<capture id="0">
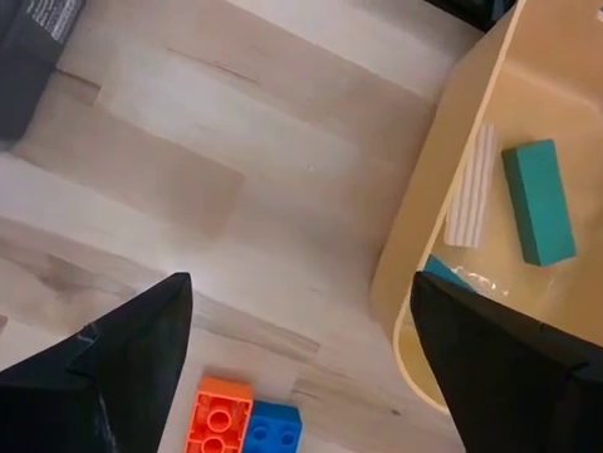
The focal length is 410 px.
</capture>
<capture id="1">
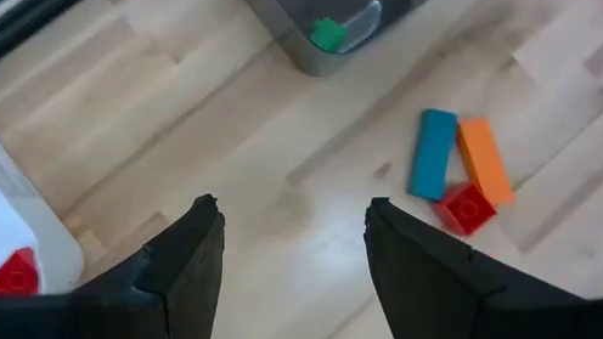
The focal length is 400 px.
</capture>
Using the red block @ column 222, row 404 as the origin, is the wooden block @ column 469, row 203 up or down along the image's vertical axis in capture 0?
Up
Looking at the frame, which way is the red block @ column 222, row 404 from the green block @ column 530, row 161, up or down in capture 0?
Down
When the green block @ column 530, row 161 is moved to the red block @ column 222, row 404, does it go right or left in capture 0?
Left
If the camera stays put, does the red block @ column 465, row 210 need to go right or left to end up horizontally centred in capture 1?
Left
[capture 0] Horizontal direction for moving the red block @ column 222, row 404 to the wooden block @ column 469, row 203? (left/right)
Right
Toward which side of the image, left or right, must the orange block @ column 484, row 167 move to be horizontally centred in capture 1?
Left
